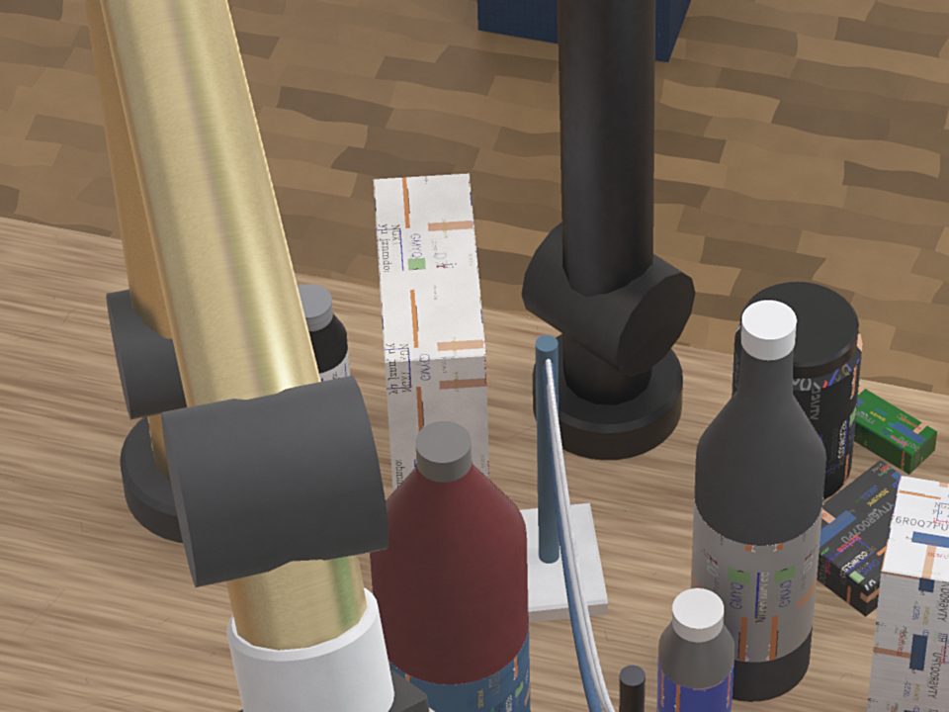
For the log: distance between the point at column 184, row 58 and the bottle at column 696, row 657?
1.8 feet.
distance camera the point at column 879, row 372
11.1 feet.
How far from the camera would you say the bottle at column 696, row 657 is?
6.3 feet.
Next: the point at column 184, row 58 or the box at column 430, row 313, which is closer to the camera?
The point at column 184, row 58.
